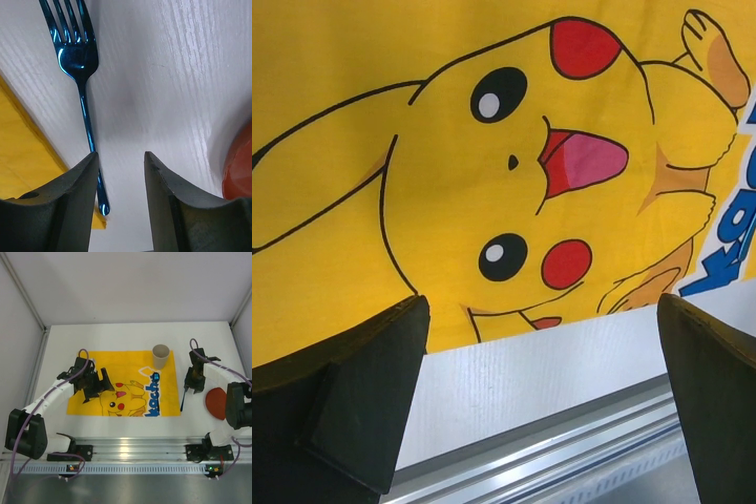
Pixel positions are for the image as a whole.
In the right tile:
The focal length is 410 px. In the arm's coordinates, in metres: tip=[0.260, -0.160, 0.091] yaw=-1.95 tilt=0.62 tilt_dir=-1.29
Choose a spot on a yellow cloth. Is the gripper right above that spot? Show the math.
Yellow cloth: at (303, 63)
Spot straight below the gripper: (469, 227)
Error right in the picture ≈ -0.056 m
Error up in the picture ≈ 0.080 m
Picture right, in the arm's axes = (cos(yaw), sin(yaw)) = (cos(-1.95), sin(-1.95)) = (-0.370, -0.929)
Picture up, in the arm's axes = (-sin(yaw), cos(yaw)) = (0.929, -0.370)
Move = error right × picture right + error up × picture up = -0.056 × (-0.370, -0.929) + 0.080 × (0.929, -0.370) = (0.095, 0.022) m
Goal = tip + move = (0.260, -0.160) + (0.095, 0.022) = (0.355, -0.138) m
Distance to move = √(0.095² + 0.022²) = 0.098 m
Lined up (within 0.02 m)? 0.098 ≥ 0.02, so no
